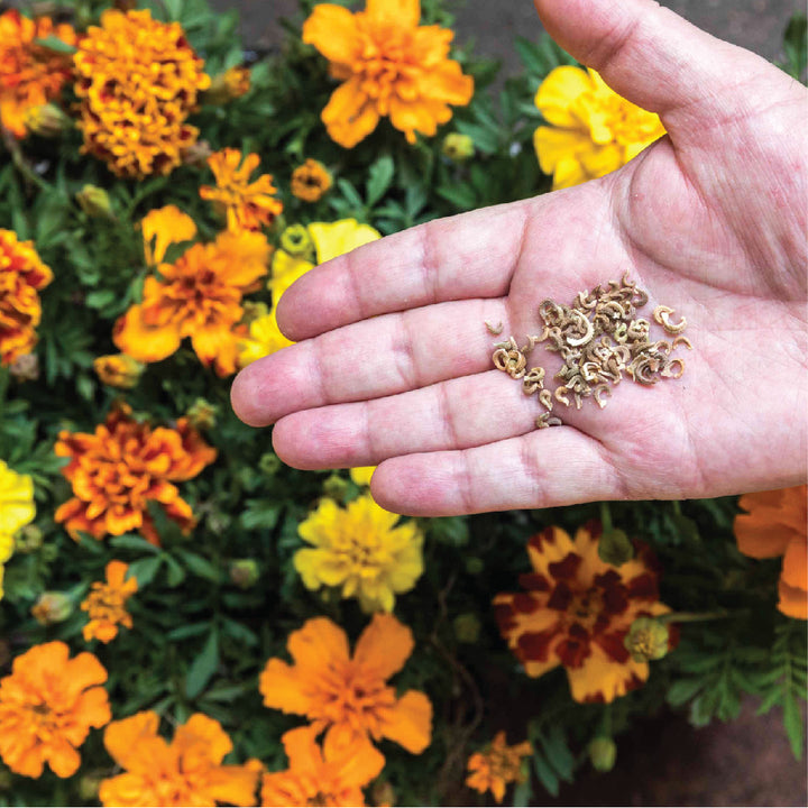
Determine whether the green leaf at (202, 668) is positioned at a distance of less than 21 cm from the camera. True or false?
False
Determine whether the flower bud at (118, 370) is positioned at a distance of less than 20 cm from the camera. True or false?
False
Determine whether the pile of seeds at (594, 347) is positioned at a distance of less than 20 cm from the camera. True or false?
False
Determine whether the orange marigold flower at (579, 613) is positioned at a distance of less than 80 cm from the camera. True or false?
True
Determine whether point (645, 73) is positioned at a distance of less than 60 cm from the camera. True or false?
True
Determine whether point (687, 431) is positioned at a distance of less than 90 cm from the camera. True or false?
True
